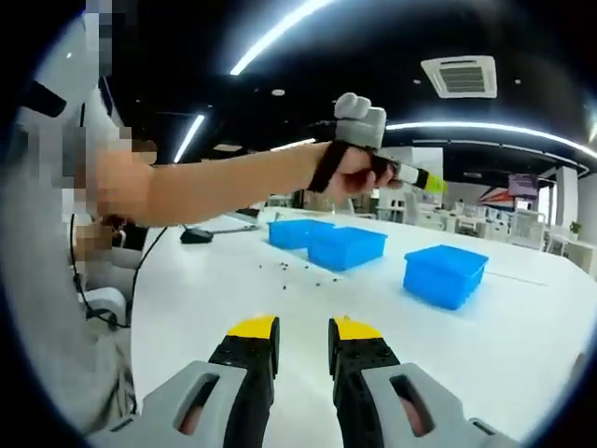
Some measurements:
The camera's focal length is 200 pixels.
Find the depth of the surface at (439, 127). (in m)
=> 3.14 m
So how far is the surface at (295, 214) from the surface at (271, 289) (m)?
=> 1.00 m
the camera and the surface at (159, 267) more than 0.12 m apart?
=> yes
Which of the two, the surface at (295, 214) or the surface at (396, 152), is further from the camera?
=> the surface at (396, 152)
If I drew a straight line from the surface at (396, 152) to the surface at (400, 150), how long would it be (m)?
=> 0.12 m
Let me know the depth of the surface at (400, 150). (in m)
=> 4.49 m
